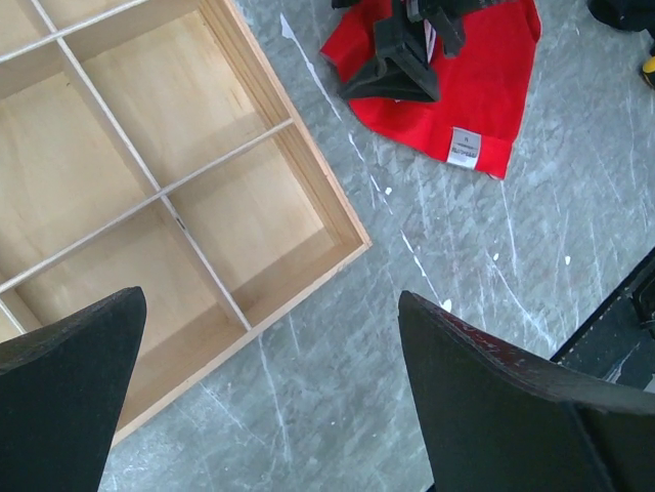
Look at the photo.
Input: Does the TCP fall short of the pale wooden compartment tray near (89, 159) after 40 centimetres along its heading?
1: Yes
2: No
Output: 2
Input: The red fabric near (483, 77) within 30 centimetres of the fingers' ends?
1: No
2: Yes
Output: 1
Input: For the next grasp on the pale wooden compartment tray, shift left or shift right?
1: right
2: left
Output: 2
